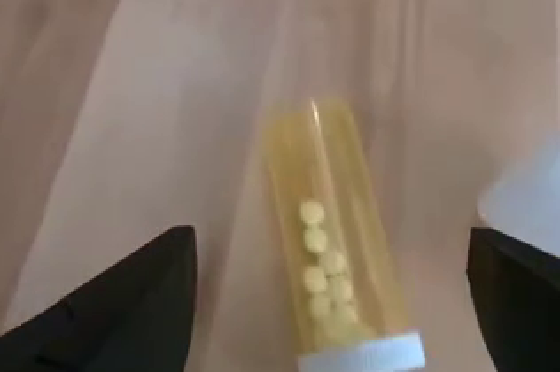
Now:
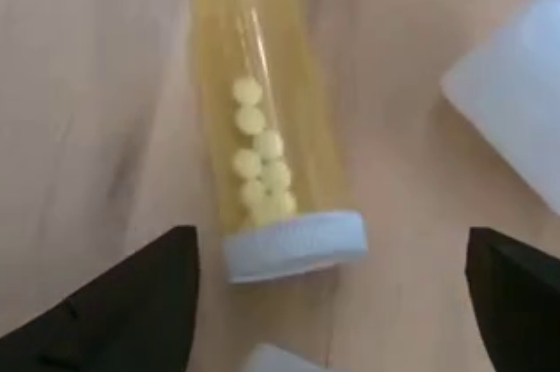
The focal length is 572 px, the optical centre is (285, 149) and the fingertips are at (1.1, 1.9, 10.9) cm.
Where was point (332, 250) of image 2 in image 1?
[395, 367]
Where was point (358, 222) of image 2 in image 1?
[417, 341]
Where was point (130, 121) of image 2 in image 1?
[211, 234]
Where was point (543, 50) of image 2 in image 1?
out of view
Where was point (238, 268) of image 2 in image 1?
out of view
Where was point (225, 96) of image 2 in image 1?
[295, 218]
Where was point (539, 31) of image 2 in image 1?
out of view
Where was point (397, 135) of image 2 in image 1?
[441, 251]
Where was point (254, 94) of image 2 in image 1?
[317, 215]
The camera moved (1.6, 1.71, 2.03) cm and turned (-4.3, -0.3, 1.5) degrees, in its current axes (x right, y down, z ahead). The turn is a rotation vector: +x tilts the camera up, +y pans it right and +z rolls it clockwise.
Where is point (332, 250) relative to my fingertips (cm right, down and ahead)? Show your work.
Match in image 1: (395, 367)
Lens distortion: small
Corrected for the turn = (395, 367) rotated by (4.3, 0.3, -1.5) degrees = (400, 316)
Shift in x = 400 − 332 = 68 px
Pixels from centre = 400 − 285 = 115 px
Depth = (focal length × move right − pixels from centre × move ahead) / shift = (572 × 1.6 − 115 × 2.03) / 68 = (915.2 − 233.45) / 68 = 681.75 / 68 = 10.0 cm
Right of the camera = (x − centre x) × depth / focal length = (332 − 285) × 10.0 / 572 = 0.8 cm
Down from the camera = (y − centre y) × depth / focal length = (250 − 149) × 10.0 / 572 = 1.8 cm
Offset = (right, down, depth) − fingertips = (0.8, 1.8, 10.0) − (1.1, 1.9, 10.9) = (-0.3, -0.1, -0.9) cm
Between the fingers? yes
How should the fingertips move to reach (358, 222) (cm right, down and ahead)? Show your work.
Match in image 1: (417, 341)
Lens distortion: small
Corrected for the turn = (417, 341) rotated by (4.3, 0.3, -1.5) degrees = (422, 291)
Shift in y = 291 − 222 = 69 px
Pixels from centre = 291 − 149 = 142 px
Depth = (focal length × move down − pixels from centre × move ahead) / shift = (572 × 1.71 − 142 × 2.03) / 69 = (978.12 − 288.26) / 69 = 689.86 / 69 = 10.0 cm
Right of the camera = (x − centre x) × depth / focal length = (358 − 285) × 10.0 / 572 = 1.3 cm
Down from the camera = (y − centre y) × depth / focal length = (222 − 149) × 10.0 / 572 = 1.3 cm
Offset = (right, down, depth) − fingertips = (1.3, 1.3, 10.0) − (1.1, 1.9, 10.9) = (0.2, -0.6, -0.9) cm
Between the fingers? yes
